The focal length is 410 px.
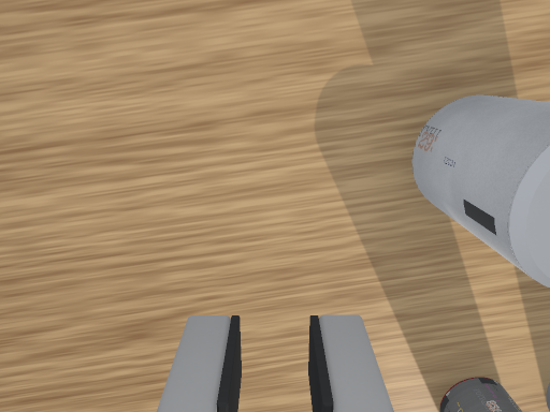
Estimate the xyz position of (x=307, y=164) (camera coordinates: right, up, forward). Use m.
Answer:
(0.020, 0.026, 0.256)

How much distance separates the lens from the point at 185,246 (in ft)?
0.88

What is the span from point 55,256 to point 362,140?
211mm

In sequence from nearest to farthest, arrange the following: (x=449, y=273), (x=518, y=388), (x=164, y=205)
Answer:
(x=164, y=205)
(x=449, y=273)
(x=518, y=388)

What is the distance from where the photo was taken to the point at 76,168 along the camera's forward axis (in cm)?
24.9

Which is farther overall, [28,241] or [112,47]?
[28,241]

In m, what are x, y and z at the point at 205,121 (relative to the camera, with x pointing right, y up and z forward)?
(-0.041, 0.050, 0.244)

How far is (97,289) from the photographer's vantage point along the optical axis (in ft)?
0.90

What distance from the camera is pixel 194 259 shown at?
0.894 ft

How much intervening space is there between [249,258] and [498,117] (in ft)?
0.54

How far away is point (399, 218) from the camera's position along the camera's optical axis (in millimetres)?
271

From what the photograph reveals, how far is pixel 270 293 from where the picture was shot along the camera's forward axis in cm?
28.4

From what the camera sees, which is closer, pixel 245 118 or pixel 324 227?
pixel 245 118

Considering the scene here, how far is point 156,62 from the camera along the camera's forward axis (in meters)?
0.23

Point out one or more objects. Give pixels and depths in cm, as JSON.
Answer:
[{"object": "can", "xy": [492, 174], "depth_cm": 17.1}]

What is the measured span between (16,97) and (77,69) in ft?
0.13

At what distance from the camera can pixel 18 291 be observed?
10.75 inches

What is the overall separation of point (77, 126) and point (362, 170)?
0.17 meters
